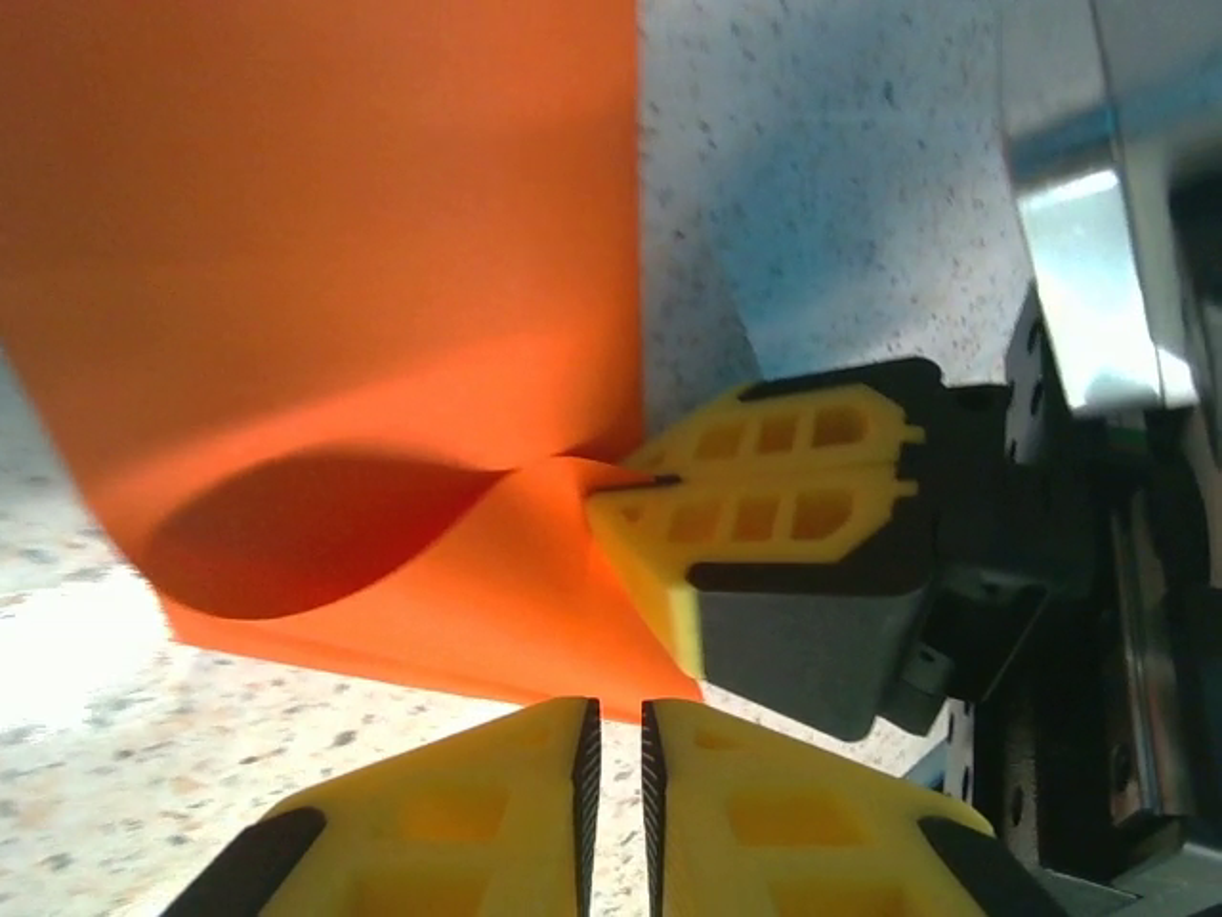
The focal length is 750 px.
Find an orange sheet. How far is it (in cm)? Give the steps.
Location: (319, 333)
Endpoints: (12, 359), (638, 359)
Size in the image = 638 - 12 = 626 px
Physical size ≈ 10.1 cm
Distance from the camera = focal length · physical size / size in the image = 750 · 10.1 / 626 = 12.1 cm
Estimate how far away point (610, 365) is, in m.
0.149
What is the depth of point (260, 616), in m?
0.114
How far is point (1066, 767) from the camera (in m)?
0.105
